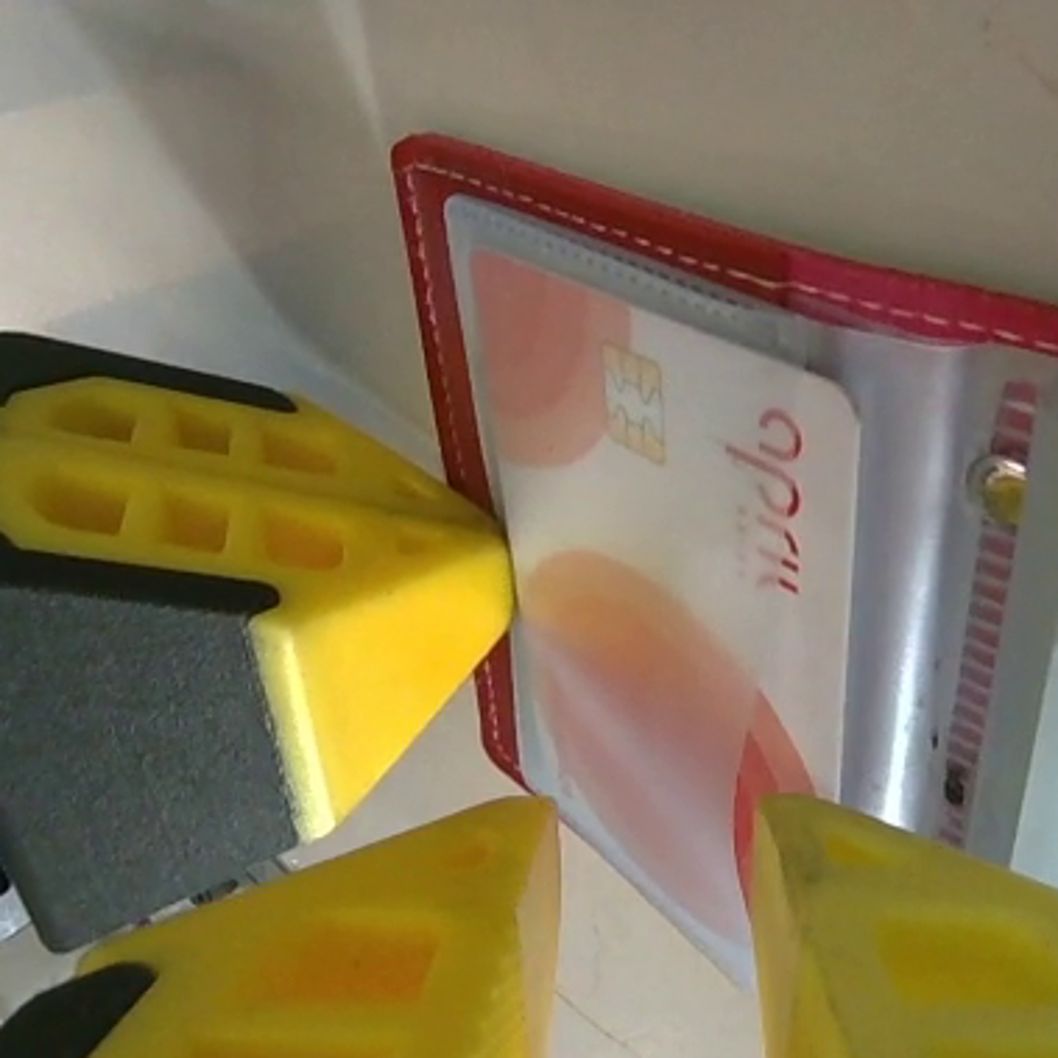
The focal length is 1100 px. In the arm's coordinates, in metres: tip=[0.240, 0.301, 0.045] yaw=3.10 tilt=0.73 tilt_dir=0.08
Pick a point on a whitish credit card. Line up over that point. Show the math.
Whitish credit card: at (676, 573)
Going straight down, the gripper lands at: (819, 701)
Gap right in the picture ~ -0.019 m
Gap up in the picture ~ 0.006 m
Picture right, in the arm's axes = (cos(yaw), sin(yaw)) = (cos(3.10), sin(3.10)) = (-0.999, 0.042)
Picture up, in the arm's axes = (-sin(yaw), cos(yaw)) = (-0.042, -0.999)
Move = gap right * picture right + gap up * picture up = -0.019 * (-0.999, 0.042) + 0.006 * (-0.042, -0.999) = (0.019, -0.007) m
New position = tip + move = (0.240, 0.301) + (0.019, -0.007) = (0.259, 0.294) m
Distance to move = sqrt(0.019**2 + (-0.007)**2) = 0.02025 m
Lined up before moving (within 0.02 m)? 0.02025 >= 0.02, so no
